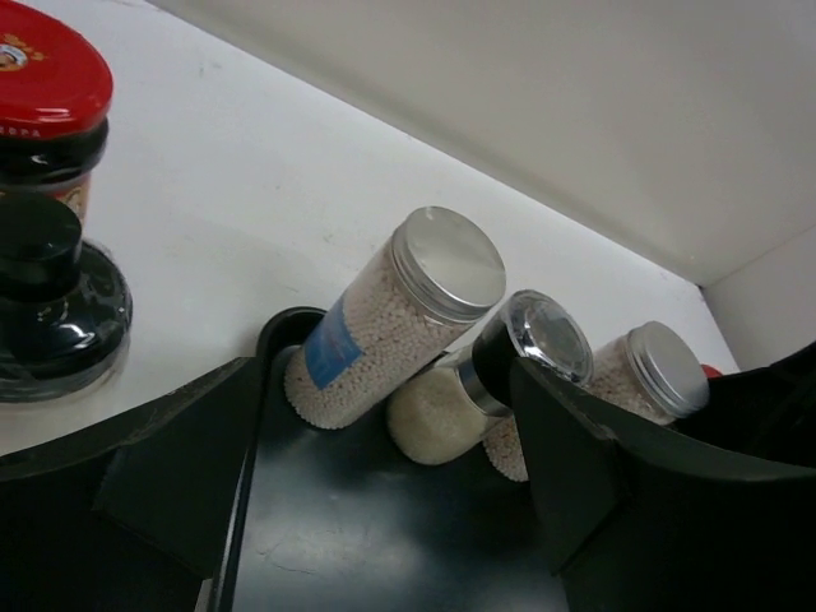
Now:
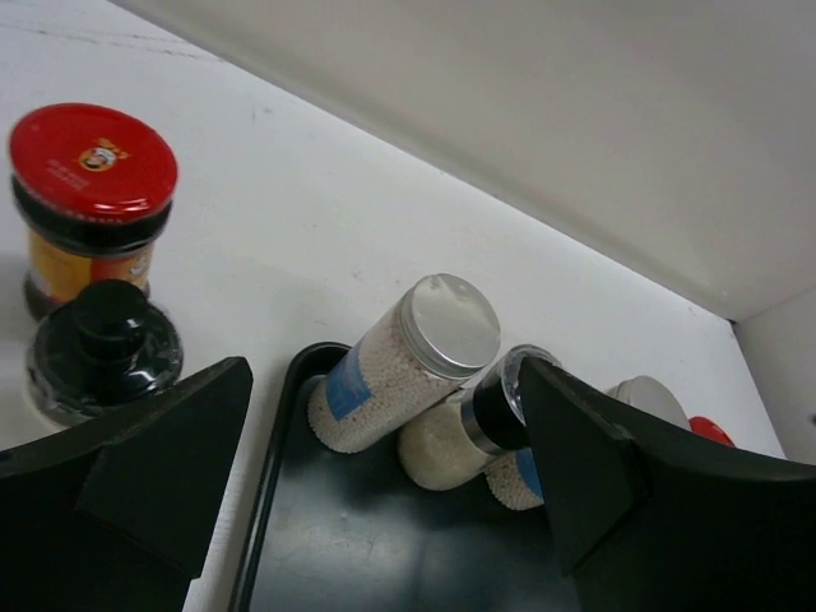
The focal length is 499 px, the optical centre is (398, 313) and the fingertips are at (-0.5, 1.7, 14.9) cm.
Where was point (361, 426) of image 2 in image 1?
[348, 393]
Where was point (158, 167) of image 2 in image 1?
[87, 75]
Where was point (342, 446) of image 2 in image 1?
[326, 421]
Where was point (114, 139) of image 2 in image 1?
[24, 37]
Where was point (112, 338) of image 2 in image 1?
[32, 267]
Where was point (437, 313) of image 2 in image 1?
[437, 243]
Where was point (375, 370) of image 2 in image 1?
[365, 322]
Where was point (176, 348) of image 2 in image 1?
[123, 294]
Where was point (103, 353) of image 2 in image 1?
[22, 294]
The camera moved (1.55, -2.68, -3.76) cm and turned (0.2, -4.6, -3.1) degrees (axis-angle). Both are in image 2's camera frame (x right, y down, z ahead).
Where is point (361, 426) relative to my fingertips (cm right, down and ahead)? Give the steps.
In image 1: (348, 393)
Lens distortion: small
Corrected for the turn = (348, 393) rotated by (-0.2, 4.6, 3.1) degrees = (384, 393)
Shift in y = 393 − 426 = -33 px
Pixels from centre = 393 − 313 = 80 px
Depth = (focal length × move down − pixels from centre × move ahead) ÷ shift = (499 × (-2.68) − 80 × (-3.76)) ÷ (-33) = (-1337.32 − (-300.8)) ÷ (-33) = -1036.52 ÷ (-33) = 31.4 cm
Right of the camera = (x − centre x) × depth ÷ focal length = (361 − 398) × 31.4 ÷ 499 = -2.3 cm
Down from the camera = (y − centre y) × depth ÷ focal length = (426 − 313) × 31.4 ÷ 499 = 7.1 cm
Offset = (right, down, depth) − fingertips = (-2.3, 7.1, 31.4) − (-0.5, 1.7, 14.9) = (-1.8, 5.4, 16.5) cm
Between the fingers? no
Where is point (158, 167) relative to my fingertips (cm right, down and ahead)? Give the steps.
In image 1: (87, 75)
Lens distortion: small
Corrected for the turn = (87, 75) rotated by (-0.2, 4.6, 3.1) degrees = (153, 73)
Shift in y = 73 − 167 = -94 px
Pixels from centre = 73 − 313 = -240 px
Depth = (focal length × move down − pixels from centre × move ahead) ÷ shift = (499 × (-2.68) − (-240) × (-3.76)) ÷ (-94) = (-1337.32 − 902.4) ÷ (-94) = -2239.72 ÷ (-94) = 23.8 cm
Right of the camera ≈ -11.6 cm
Down from the camera ≈ -7.0 cm
Offset = (right, down, depth) − fingertips = (-11.6, -7.0, 23.8) − (-0.5, 1.7, 14.9) = (-11.1, -8.7, 8.9) cm
Between the fingers? no
